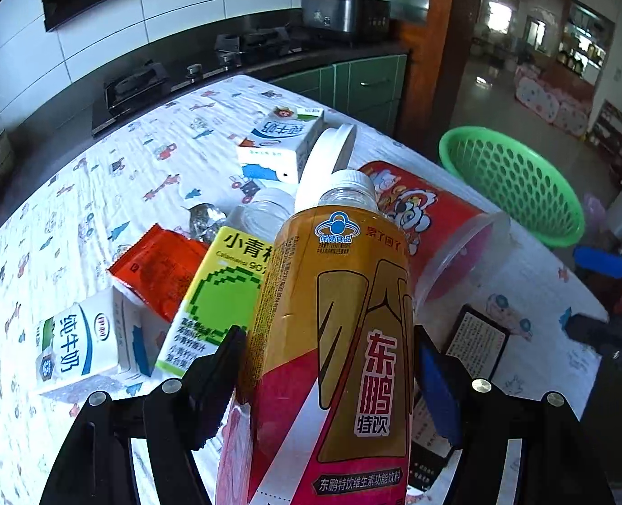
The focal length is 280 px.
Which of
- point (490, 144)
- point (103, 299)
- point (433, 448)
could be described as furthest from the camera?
point (490, 144)

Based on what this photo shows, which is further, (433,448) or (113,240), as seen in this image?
(113,240)

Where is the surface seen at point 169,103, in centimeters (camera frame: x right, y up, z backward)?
(-29.9, 31.0, -46.7)

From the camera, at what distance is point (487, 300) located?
0.640ft

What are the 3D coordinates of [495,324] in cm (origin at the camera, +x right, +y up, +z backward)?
(13.1, -5.1, -16.2)

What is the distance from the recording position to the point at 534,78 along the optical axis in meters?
2.26

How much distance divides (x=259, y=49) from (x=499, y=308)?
3.162 ft

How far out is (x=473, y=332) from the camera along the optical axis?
161 millimetres

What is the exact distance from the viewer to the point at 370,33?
29.45 inches

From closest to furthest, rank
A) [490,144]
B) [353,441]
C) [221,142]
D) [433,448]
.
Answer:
[353,441], [433,448], [221,142], [490,144]

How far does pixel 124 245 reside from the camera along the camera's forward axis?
0.24 meters

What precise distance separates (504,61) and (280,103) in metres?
5.90

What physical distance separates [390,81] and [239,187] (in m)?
0.94

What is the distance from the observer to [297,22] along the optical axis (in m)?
0.96

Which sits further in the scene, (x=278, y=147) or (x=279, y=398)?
(x=278, y=147)

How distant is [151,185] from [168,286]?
0.17m

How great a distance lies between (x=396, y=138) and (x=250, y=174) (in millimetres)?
1144

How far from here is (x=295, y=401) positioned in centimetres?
7.2

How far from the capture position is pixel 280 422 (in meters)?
0.07

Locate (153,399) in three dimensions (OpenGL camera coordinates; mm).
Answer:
(-47, -42, -64)

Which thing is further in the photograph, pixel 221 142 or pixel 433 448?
pixel 221 142

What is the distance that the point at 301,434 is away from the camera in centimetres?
6.6

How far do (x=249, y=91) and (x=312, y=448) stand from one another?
54.0 centimetres
